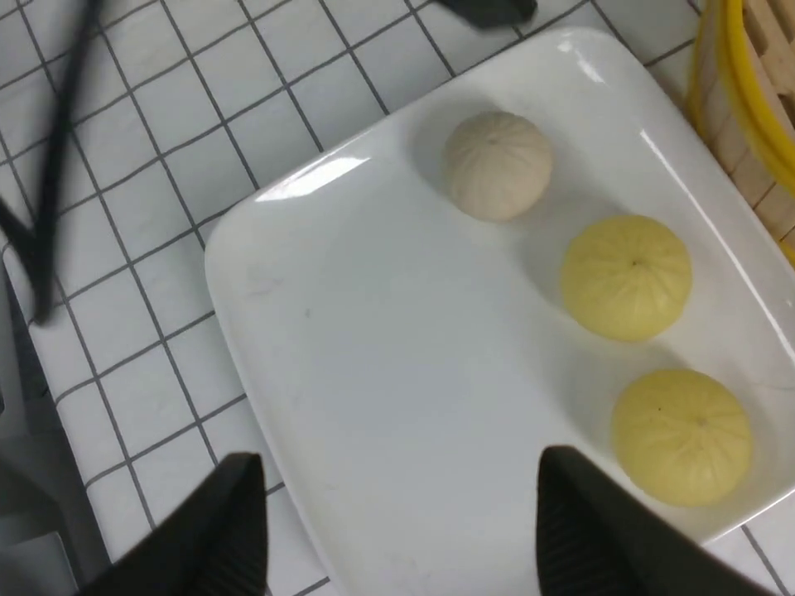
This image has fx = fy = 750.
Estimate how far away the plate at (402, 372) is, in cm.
34.2
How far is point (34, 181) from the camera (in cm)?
45.1
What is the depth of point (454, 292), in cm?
37.4
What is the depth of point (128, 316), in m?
0.42
